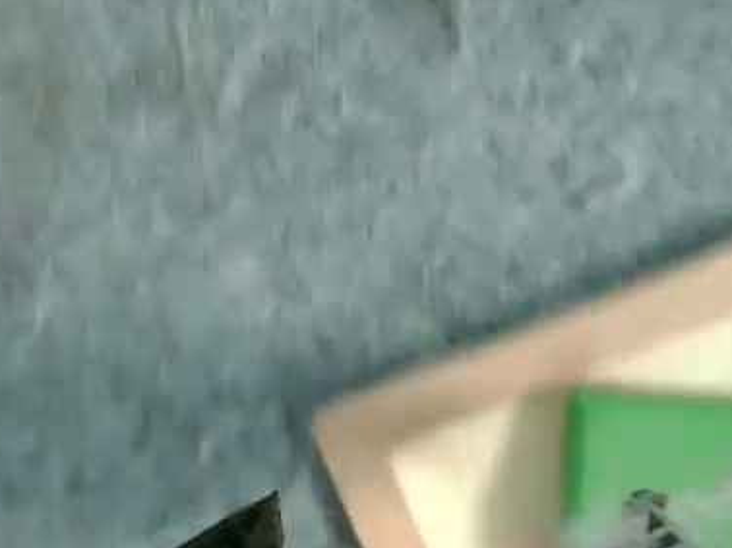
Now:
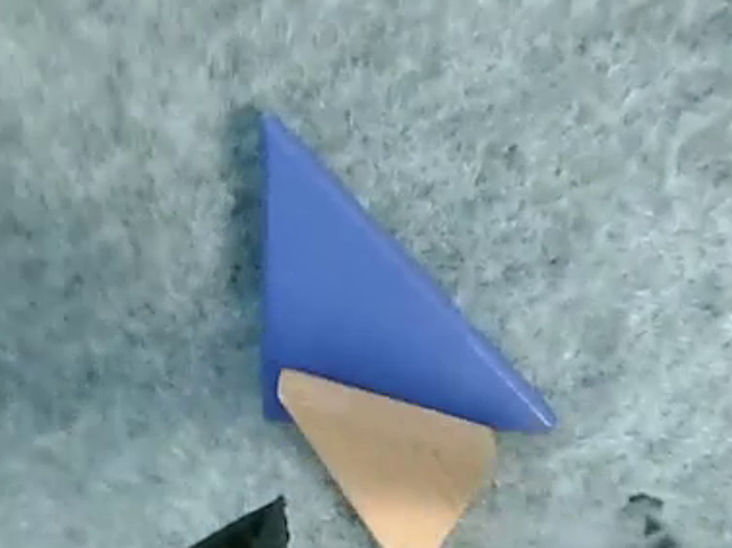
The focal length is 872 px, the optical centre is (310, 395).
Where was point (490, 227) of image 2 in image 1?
out of view
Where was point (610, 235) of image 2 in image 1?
out of view
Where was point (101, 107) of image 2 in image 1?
out of view
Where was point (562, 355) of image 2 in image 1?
out of view
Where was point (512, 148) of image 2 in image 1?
out of view
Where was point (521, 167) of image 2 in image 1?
out of view
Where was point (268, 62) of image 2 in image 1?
out of view
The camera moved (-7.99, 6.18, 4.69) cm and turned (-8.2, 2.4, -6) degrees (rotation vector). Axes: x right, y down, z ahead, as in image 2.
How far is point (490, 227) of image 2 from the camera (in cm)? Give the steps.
Match in image 1: out of view, so can't triangulate
Depth ≈ 13.6 cm
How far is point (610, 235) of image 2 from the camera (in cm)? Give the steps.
Match in image 1: out of view, so can't triangulate
Depth ≈ 13.6 cm
